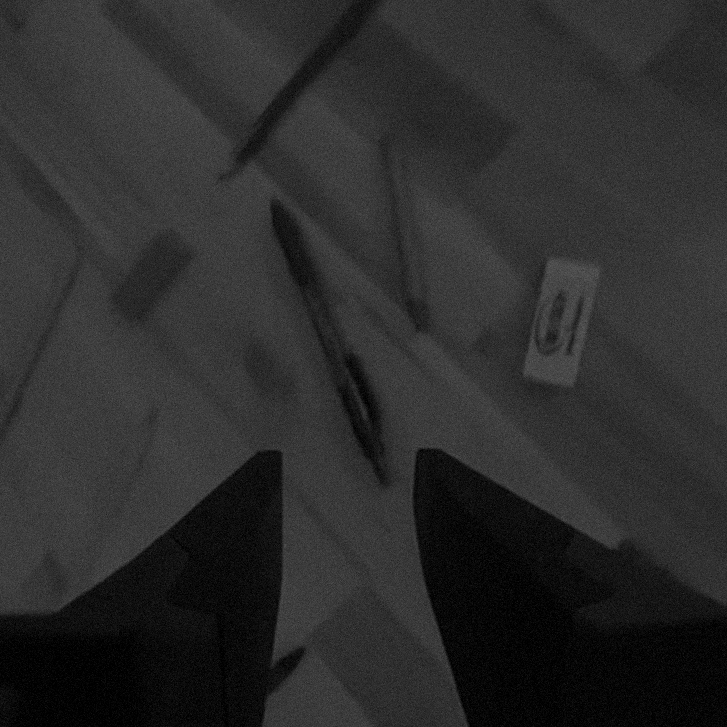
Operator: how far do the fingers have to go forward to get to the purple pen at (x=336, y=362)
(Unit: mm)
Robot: 178 mm
